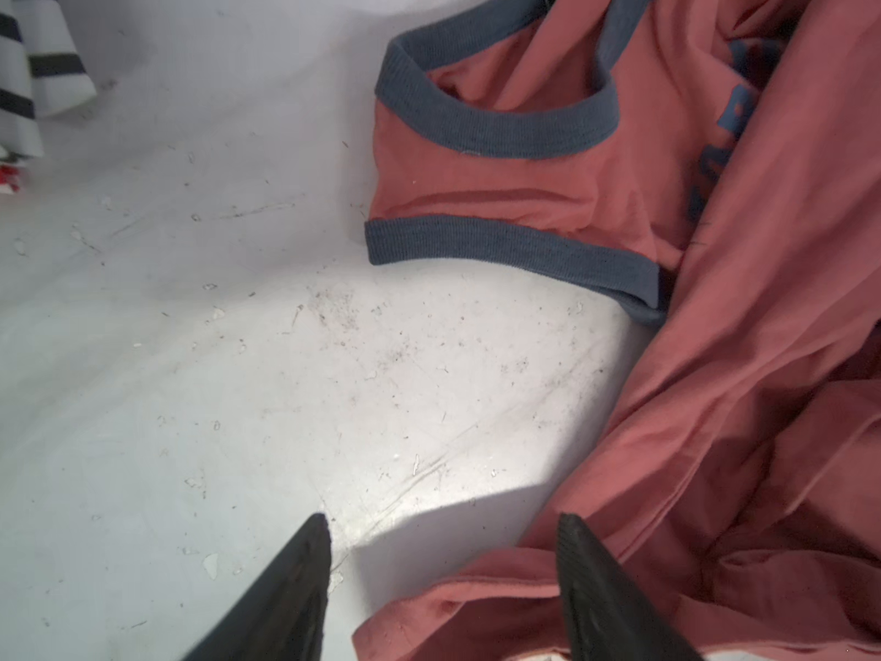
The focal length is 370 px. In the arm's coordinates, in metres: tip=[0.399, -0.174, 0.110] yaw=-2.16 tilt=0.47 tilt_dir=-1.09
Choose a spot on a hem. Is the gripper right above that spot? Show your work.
Hem: at (620, 274)
Spot straight below the gripper: (408, 424)
Offset right in the image ≈ 0.102 m
Offset up in the image ≈ 0.069 m
Image right, in the arm's axes = (cos(yaw), sin(yaw)) = (cos(-2.16), sin(-2.16)) = (-0.556, -0.831)
Image up, in the arm's axes = (-sin(yaw), cos(yaw)) = (0.831, -0.556)
Move = offset right × image right + offset up × image up = 0.102 × (-0.556, -0.831) + 0.069 × (0.831, -0.556) = (0.001, -0.123) m
Goal = tip + move = (0.399, -0.174) + (0.001, -0.123) = (0.400, -0.297) m
Distance to move = √(0.001² + (-0.123)²) = 0.123 m
Lined up (within 0.02 m)? 0.123 ≥ 0.02, so no
